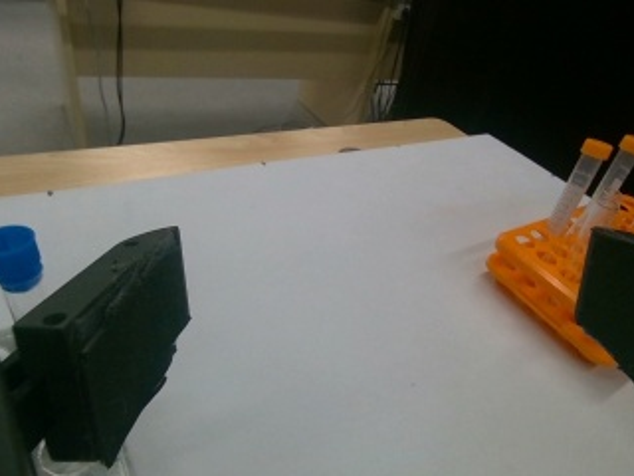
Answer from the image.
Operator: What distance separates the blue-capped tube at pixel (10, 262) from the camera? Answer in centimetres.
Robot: 14
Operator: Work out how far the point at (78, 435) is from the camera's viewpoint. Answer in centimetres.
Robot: 6
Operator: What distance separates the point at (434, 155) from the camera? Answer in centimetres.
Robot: 57
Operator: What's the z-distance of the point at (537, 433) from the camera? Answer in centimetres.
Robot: 27
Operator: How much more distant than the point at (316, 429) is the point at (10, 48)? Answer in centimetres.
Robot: 207
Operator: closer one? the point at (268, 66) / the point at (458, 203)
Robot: point at (458, 203)
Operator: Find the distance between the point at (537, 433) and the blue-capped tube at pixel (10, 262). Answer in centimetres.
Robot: 30
